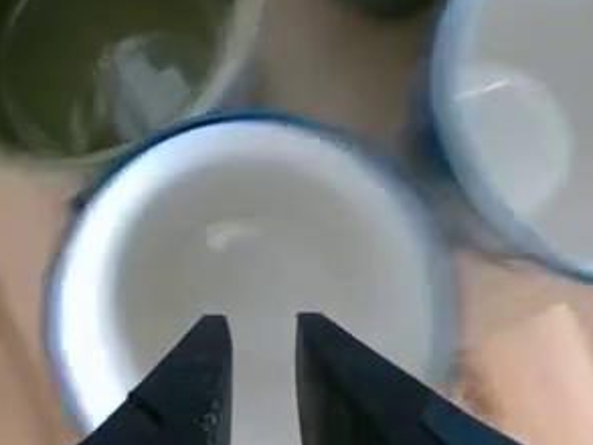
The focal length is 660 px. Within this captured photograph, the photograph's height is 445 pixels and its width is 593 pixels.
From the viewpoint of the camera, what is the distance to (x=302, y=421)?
9.7cm

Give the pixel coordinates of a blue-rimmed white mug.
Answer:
[231,302]

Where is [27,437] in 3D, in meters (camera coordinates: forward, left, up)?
(0.271, 0.117, -0.094)

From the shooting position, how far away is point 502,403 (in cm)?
29.1

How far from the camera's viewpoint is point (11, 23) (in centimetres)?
22.4

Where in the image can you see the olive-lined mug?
(57, 5)

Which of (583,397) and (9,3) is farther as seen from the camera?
(583,397)

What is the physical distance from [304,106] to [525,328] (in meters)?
0.137

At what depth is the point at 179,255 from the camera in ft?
0.432

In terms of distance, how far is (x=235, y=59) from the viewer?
153 millimetres

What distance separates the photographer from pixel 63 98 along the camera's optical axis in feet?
0.767

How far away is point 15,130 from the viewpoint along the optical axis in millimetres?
220

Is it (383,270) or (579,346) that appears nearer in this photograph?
(383,270)

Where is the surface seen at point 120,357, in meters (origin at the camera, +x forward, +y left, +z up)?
(0.127, 0.035, -0.027)

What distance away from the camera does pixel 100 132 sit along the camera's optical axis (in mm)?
235

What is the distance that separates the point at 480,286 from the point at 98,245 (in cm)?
15.8

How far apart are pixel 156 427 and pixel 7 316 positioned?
23.6 centimetres

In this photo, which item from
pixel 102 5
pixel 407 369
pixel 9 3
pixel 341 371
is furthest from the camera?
pixel 102 5

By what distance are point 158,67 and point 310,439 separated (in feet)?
0.585
